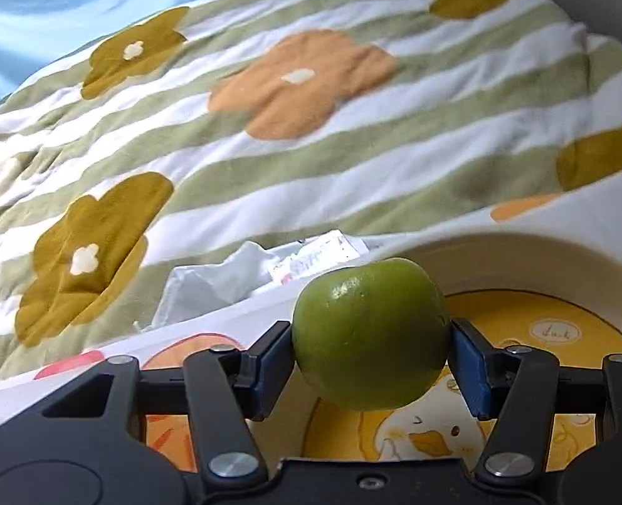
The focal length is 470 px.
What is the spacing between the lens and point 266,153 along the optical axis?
23.79 inches

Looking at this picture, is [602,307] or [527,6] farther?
[527,6]

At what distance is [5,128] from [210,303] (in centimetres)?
86.3

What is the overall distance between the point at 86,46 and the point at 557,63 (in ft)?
3.523

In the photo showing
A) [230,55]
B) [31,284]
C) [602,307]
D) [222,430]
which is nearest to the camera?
[222,430]

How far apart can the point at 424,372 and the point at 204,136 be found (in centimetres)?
59.5

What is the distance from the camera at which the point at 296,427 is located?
0.619ft

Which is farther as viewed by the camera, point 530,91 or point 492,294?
point 530,91

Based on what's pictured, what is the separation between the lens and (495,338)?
0.197 metres

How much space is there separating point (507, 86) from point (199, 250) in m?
0.449

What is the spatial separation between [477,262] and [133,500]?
18.4 centimetres

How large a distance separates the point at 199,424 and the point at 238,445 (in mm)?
10

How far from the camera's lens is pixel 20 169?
79.2 cm

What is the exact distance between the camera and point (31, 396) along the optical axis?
252 mm

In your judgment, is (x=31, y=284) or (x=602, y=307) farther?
(x=31, y=284)

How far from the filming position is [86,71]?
0.932 meters

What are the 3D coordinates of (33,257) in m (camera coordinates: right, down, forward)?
(-0.432, 0.013, 0.634)

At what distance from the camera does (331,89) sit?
65.6 centimetres

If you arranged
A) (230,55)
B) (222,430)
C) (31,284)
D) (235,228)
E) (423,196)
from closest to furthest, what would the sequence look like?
(222,430) → (423,196) → (235,228) → (31,284) → (230,55)

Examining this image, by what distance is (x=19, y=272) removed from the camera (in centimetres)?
62.8

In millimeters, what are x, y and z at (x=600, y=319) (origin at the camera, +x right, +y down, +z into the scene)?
(131, 33, 184)

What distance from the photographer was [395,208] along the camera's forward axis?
502 mm

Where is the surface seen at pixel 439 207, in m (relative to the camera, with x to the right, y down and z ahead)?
(0.133, -0.046, 0.475)
